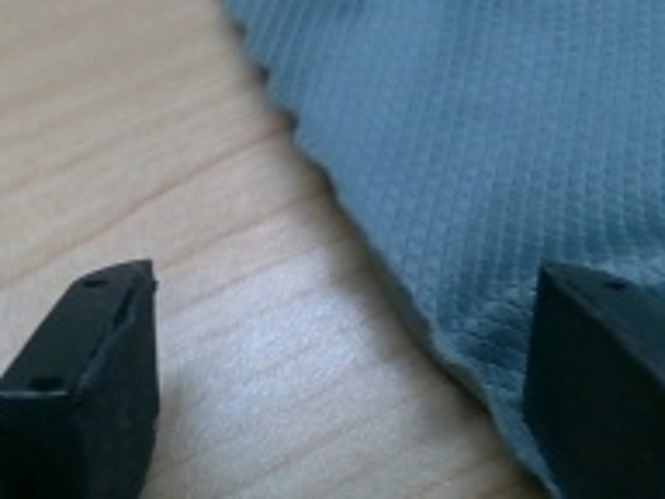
nearer item, the spot at (185, 448) vs the spot at (5, 382) - the spot at (5, 382)
depth difference (the spot at (514, 209) farther than the spot at (583, 483)) - 2.8 cm
more distant: the spot at (583, 348) or the spot at (472, 171) - the spot at (472, 171)
the spot at (74, 330) depth (from camera) - 7.6 cm
Euclidean distance the spot at (583, 483) to the spot at (472, 171) - 5.0 cm
